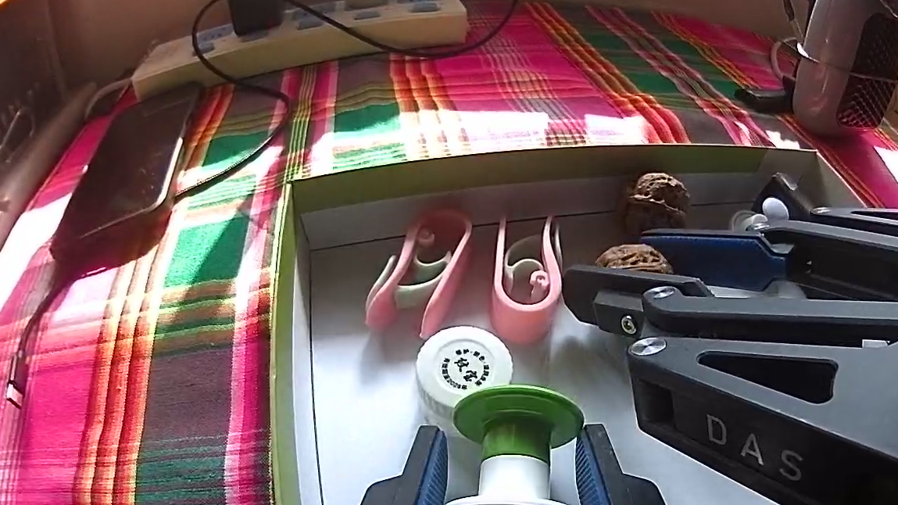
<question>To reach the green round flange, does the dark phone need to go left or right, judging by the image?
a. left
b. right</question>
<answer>b. right</answer>
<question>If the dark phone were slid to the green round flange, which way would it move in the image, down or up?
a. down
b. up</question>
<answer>a. down</answer>
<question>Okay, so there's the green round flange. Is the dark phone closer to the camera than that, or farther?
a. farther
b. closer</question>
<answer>a. farther</answer>
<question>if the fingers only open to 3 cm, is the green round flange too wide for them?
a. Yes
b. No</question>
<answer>b. No</answer>
